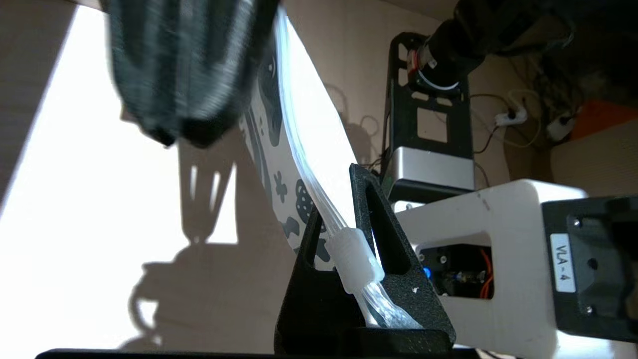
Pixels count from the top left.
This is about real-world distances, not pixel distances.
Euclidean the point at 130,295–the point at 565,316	0.296m
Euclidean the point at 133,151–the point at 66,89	0.065m
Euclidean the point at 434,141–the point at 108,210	0.445m
